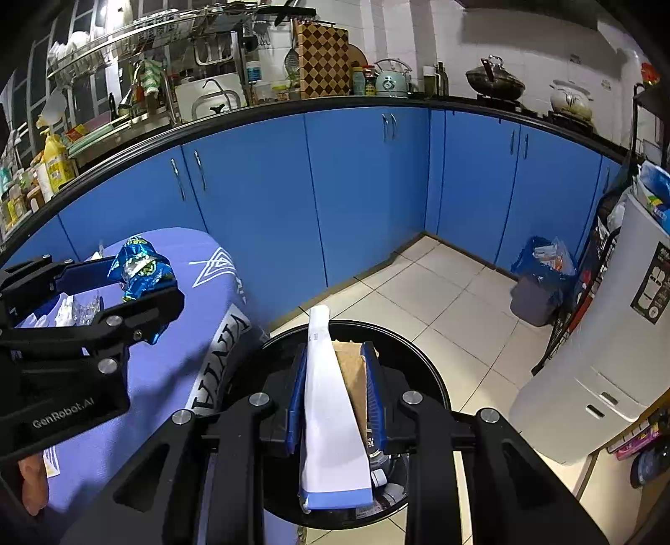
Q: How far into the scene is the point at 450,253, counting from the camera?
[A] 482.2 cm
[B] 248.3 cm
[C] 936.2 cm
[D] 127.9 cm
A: D
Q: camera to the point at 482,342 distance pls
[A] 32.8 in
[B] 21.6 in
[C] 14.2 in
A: A
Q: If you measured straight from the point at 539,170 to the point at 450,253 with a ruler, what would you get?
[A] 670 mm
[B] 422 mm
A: A
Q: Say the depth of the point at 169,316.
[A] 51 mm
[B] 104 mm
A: B
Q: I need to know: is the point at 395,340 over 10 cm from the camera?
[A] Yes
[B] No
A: A
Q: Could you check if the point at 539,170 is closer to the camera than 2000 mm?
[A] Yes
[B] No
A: A
